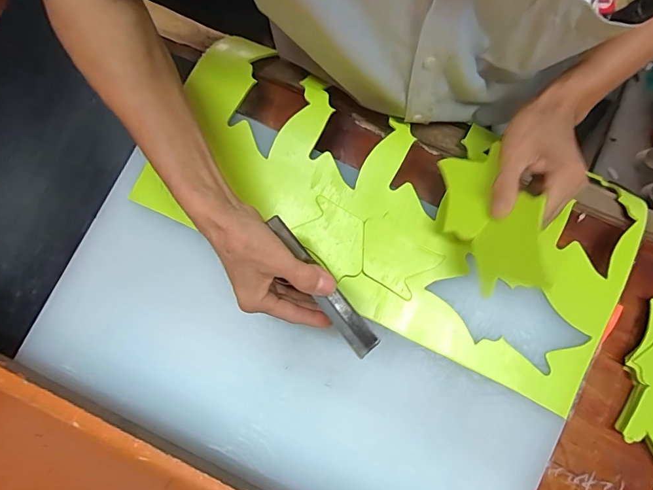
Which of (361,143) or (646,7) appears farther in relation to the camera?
(361,143)

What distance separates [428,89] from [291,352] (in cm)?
31.5

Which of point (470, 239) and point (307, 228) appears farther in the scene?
point (307, 228)

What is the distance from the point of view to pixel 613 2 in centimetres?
26.5

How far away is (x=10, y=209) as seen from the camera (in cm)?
55.0

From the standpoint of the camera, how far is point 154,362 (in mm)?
446

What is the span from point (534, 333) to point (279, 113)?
0.427 m

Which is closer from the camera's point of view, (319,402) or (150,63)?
(150,63)

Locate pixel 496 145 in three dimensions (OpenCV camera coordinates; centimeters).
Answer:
(17.2, -10.0, 38.3)

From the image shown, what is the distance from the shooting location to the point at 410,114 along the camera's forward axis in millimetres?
410

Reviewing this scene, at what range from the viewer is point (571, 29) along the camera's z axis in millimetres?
273

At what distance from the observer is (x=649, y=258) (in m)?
0.460

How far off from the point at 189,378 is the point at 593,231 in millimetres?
524

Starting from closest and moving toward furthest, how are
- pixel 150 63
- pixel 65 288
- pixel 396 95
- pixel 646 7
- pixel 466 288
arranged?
pixel 646 7
pixel 150 63
pixel 396 95
pixel 466 288
pixel 65 288

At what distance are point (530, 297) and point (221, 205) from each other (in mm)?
347

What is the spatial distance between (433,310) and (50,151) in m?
0.563

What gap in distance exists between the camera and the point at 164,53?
37.0cm

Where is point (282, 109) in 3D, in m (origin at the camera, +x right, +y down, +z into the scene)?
(-0.059, -0.183, 0.535)

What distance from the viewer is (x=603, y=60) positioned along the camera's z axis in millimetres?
340

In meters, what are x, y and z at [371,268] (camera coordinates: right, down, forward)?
(0.053, 0.028, 0.440)

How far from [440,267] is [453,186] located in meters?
0.093

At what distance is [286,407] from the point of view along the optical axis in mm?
433

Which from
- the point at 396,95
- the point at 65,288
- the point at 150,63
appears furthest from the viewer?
the point at 65,288
